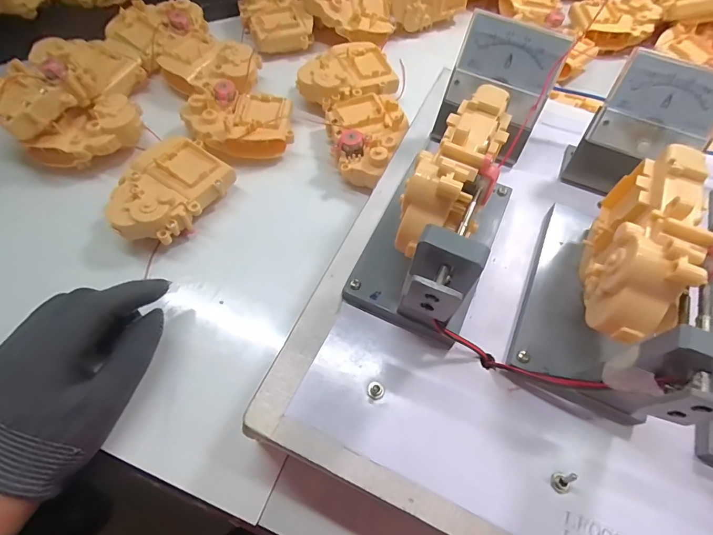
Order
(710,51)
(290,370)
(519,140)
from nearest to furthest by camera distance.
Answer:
(290,370) → (519,140) → (710,51)

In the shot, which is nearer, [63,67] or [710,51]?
[63,67]

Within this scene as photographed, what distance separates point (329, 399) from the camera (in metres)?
0.206

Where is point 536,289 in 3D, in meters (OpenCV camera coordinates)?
(0.106, 0.013, 0.233)

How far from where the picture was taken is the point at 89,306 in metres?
0.251

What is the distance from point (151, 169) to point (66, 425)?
0.641 ft

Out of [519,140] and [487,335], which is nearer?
[487,335]

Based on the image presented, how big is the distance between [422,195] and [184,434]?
8.49 inches

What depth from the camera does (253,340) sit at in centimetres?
29.2

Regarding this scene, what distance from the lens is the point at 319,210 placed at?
344 mm

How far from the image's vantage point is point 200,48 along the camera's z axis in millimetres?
389

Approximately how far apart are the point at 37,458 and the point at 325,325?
177mm

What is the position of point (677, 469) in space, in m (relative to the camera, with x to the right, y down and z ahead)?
(0.158, 0.099, 0.195)

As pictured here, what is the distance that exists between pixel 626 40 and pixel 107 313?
1.950ft

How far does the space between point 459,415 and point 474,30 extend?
9.20 inches

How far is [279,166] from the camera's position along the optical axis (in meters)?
0.367

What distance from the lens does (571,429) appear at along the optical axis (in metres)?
0.202

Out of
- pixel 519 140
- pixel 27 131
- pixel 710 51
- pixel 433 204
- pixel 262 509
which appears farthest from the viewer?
pixel 710 51

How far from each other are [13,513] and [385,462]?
21.2cm

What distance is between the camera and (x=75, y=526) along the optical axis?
27.0 cm

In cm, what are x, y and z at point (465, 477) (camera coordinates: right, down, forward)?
(5.2, 10.1, 19.0)

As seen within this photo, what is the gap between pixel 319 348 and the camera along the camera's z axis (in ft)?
0.718

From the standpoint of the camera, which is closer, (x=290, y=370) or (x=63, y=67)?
(x=290, y=370)
